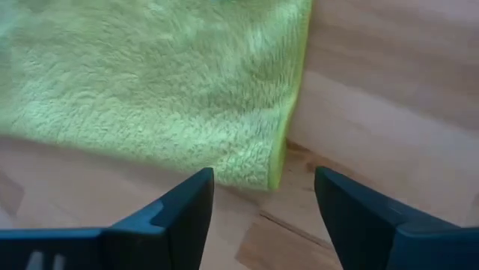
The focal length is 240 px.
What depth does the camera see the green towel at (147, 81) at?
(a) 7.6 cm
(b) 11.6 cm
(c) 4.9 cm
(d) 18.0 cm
(d)
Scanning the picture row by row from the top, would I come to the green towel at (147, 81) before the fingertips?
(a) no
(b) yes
(b)
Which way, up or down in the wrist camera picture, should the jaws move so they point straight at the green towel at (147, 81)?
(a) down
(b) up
(b)
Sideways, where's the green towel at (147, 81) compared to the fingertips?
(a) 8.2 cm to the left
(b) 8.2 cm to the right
(a)
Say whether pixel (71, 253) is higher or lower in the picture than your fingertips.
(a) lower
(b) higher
(a)
